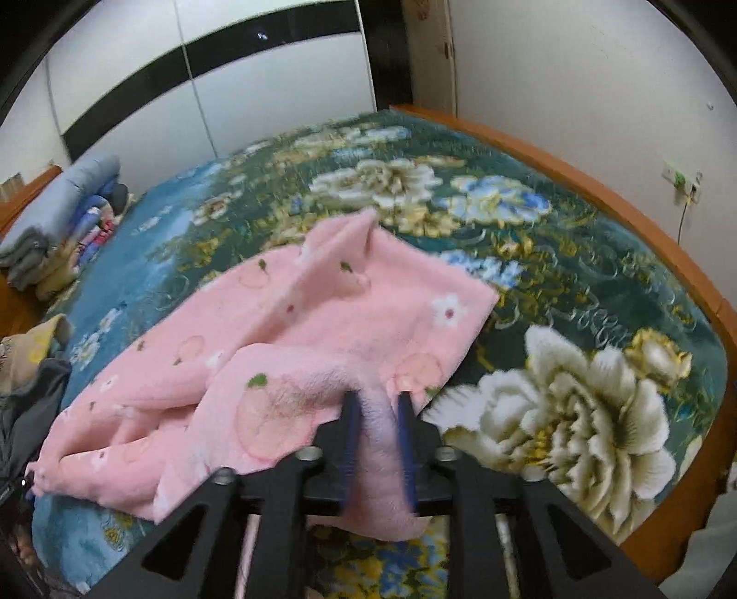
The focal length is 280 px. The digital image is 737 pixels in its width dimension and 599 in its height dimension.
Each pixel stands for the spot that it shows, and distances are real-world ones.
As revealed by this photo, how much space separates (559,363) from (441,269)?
0.148 metres

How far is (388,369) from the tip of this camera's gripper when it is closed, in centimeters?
10.3

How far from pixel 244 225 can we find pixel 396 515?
0.550 metres

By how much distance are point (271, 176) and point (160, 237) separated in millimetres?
362

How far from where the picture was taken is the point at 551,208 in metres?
0.386

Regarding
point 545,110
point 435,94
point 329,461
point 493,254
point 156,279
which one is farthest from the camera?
point 435,94

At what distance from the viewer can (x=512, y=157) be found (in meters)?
0.569

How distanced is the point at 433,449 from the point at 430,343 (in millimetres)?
159

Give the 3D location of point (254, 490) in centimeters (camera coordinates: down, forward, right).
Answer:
(4.8, 6.7, -3.5)

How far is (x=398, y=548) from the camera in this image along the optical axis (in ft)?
0.515

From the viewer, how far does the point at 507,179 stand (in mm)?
469

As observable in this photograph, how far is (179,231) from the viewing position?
578mm

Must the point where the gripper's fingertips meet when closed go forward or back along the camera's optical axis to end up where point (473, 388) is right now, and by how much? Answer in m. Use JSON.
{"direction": "forward", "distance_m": 0.096}

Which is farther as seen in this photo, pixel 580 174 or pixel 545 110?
pixel 545 110

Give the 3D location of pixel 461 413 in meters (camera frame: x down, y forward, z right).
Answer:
(0.071, 0.214, 0.071)

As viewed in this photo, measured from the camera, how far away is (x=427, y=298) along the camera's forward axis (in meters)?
0.262

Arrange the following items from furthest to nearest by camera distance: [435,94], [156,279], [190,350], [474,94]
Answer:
[435,94] > [474,94] > [156,279] > [190,350]

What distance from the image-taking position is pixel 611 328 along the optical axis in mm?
228

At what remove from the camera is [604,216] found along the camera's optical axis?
0.368 metres

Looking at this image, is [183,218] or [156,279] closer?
[156,279]

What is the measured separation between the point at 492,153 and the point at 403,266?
1.820 feet

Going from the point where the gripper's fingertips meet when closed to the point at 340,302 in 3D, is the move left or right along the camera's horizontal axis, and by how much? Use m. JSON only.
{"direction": "left", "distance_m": 0.033}

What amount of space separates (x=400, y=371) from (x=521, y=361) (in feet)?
0.369

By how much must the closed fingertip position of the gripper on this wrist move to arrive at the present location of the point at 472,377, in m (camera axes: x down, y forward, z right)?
(0.008, 0.103, 0.084)

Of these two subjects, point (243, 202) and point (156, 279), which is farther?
point (243, 202)

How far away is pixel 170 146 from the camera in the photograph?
45.05 inches

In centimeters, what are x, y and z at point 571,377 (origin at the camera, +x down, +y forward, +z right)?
(4.8, 21.1, 18.1)
